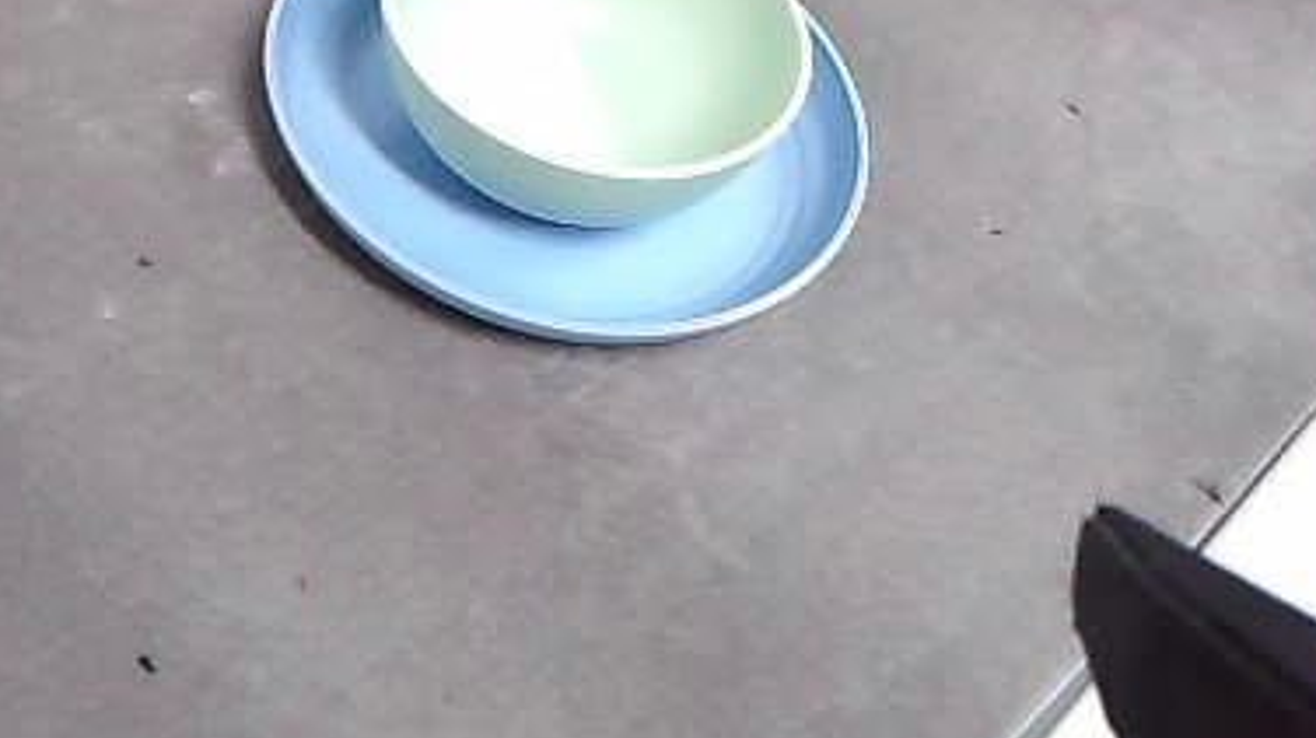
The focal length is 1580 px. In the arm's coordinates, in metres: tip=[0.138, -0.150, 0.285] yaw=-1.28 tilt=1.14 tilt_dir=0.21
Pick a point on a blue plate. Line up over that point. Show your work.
Blue plate: at (334, 106)
Going straight down, the gripper lands: below the picture
Error right in the picture ≈ -0.013 m
Error up in the picture ≈ 0.306 m
Picture right, in the arm's axes = (cos(yaw), sin(yaw)) = (cos(-1.28), sin(-1.28)) = (0.287, -0.958)
Picture up, in the arm's axes = (-sin(yaw), cos(yaw)) = (0.958, 0.287)
Move = error right × picture right + error up × picture up = -0.013 × (0.287, -0.958) + 0.306 × (0.958, 0.287) = (0.289, 0.100) m
Target = tip + move = (0.138, -0.150) + (0.289, 0.100) = (0.427, -0.050) m
Length of the move = √(0.289² + 0.100²) = 0.306 m
Lined up before the move (within 0.02 m)? 0.306 ≥ 0.02, so no
